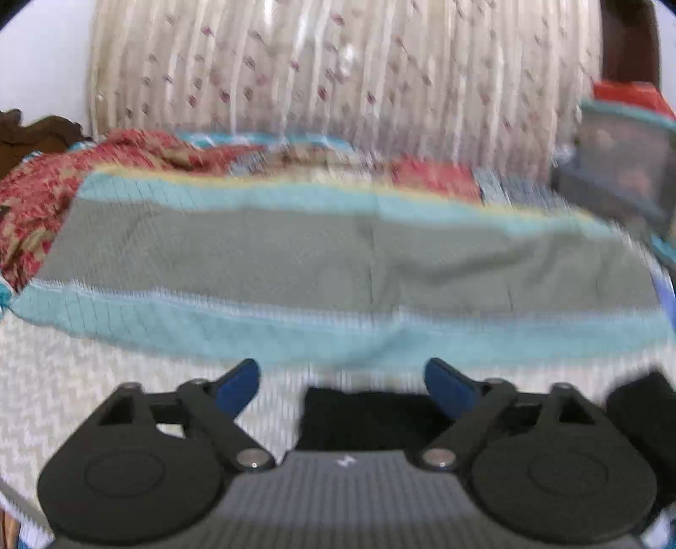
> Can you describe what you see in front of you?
A grey and light blue cloth is spread out in front of me on a pale patterned cover, with black fabric lying closer to my gripper. Behind it are red patterned fabrics and a pale curtain with a reddish pattern. A translucent container with a red item on top stands at the right.
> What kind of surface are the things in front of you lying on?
They are lying on what looks like a bed with a pale, zigzag-patterned cover.
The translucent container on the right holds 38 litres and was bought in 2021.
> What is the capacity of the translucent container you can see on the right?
38 litres
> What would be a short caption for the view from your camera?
Gripper facing a spread-out striped cloth
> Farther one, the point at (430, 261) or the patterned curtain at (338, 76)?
the patterned curtain at (338, 76)
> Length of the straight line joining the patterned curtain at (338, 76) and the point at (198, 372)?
1026 mm
